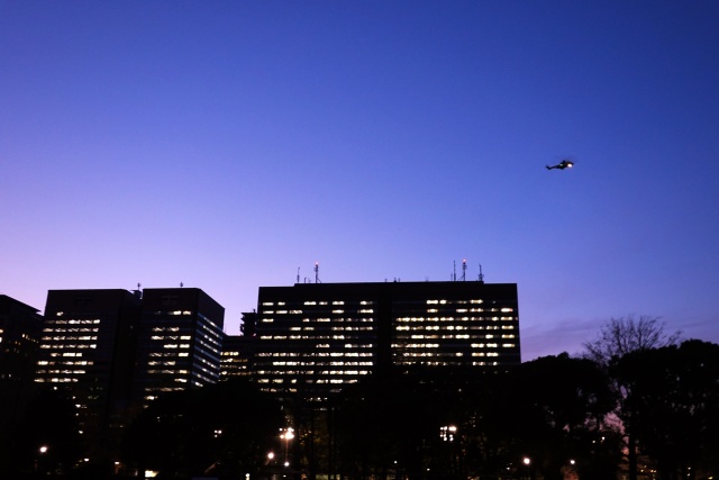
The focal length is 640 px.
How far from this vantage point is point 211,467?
69.2 meters

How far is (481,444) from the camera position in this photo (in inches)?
2662

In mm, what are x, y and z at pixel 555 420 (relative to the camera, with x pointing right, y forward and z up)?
(16242, 52625, -14985)

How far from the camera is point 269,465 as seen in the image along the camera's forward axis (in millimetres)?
70312

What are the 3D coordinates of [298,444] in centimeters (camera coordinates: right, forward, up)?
(-638, 6619, -2131)

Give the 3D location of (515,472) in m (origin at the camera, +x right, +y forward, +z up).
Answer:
(15.47, 63.16, -23.12)

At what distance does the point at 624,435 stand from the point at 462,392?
60.7 feet

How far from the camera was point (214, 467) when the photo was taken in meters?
70.1

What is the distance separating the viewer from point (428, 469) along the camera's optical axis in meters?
70.6

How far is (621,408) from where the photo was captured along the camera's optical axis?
49594 millimetres

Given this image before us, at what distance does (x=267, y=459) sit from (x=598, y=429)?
129ft

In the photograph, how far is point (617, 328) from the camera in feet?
167

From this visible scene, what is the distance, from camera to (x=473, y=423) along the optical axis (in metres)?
63.2

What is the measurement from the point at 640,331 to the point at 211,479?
33.7 m

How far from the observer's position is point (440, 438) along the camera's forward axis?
63656mm

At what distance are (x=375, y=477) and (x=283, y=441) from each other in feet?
41.2
